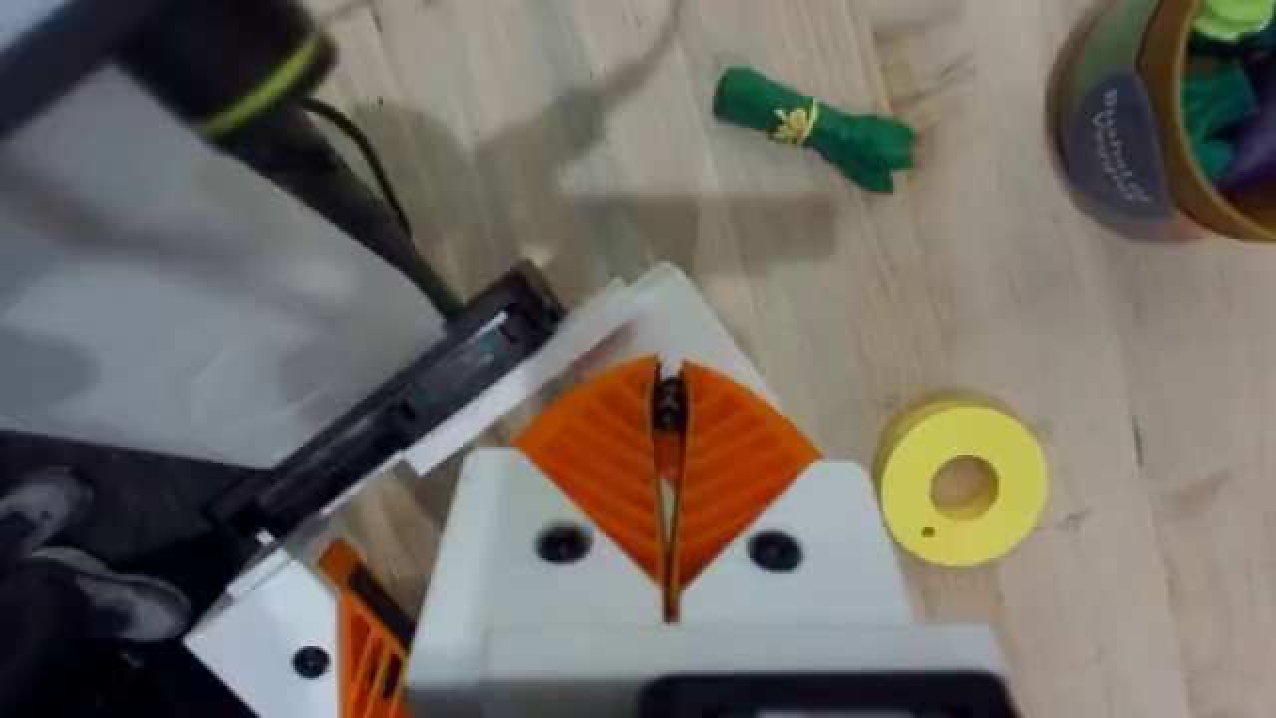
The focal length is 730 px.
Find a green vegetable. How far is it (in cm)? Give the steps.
Position in the image: (818, 124)
Opposite edges: (714, 96), (912, 165)
Apparent size = √((912 - 714)² + (165 - 96)²) = 210 px
Actual size ≈ 10.0 cm
Distance from the camera = focal length · actual size / apparent size = 730 · 10.0 / 210 = 34.8 cm
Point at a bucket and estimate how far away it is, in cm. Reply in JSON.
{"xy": [1127, 148], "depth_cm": 30.7}
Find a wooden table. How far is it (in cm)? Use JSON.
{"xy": [1037, 300], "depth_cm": 38.3}
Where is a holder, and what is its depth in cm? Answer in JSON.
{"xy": [601, 330], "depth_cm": 18.4}
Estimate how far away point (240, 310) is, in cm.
13.0
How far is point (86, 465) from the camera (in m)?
1.116
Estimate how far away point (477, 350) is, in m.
0.180
